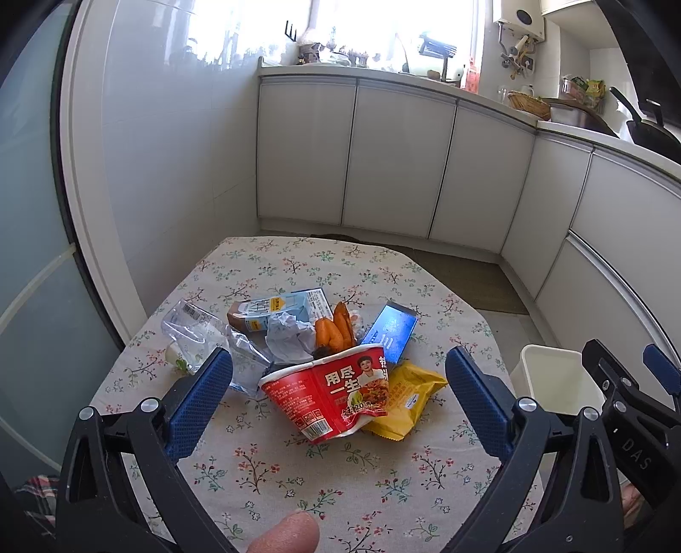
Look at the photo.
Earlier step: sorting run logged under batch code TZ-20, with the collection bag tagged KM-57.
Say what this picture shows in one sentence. A gripper is held over a flower-patterned table in a kitchen, with a small pile of packaging and other rubbish on it.
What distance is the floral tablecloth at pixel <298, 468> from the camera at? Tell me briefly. Close to 0.223 m.
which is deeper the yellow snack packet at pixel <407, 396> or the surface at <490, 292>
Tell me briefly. Looks like the surface at <490, 292>.
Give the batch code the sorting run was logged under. TZ-20
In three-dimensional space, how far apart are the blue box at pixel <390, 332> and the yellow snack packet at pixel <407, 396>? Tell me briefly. Somewhere around 0.092 m.
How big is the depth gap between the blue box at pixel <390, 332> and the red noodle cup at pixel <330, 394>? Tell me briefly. Roughly 0.090 m farther from the camera.
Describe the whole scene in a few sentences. A table with a floral cover stands in a kitchen, holding a heap of items such as a paper cup, a yellow packet, boxes, crumpled tissue and clear plastic. Pale cabinets run along the back and right under a bright window, and a white bin stands beside the table. Black gripper arms with blue pads reach in from the bottom of the view.
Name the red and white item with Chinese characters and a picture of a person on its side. An instant noodle cup
